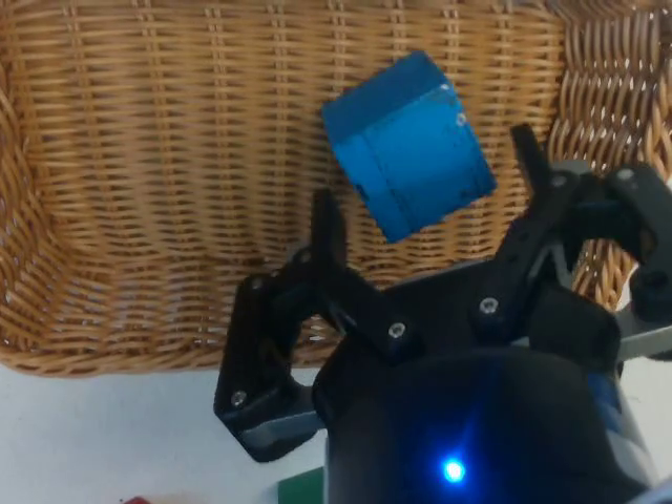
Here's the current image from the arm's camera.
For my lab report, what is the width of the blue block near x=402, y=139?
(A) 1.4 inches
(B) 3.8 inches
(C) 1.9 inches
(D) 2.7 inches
(C) 1.9 inches
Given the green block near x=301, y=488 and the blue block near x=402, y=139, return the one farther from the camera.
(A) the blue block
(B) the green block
(B) the green block
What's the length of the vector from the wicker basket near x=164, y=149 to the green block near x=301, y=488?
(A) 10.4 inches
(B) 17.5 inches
(A) 10.4 inches
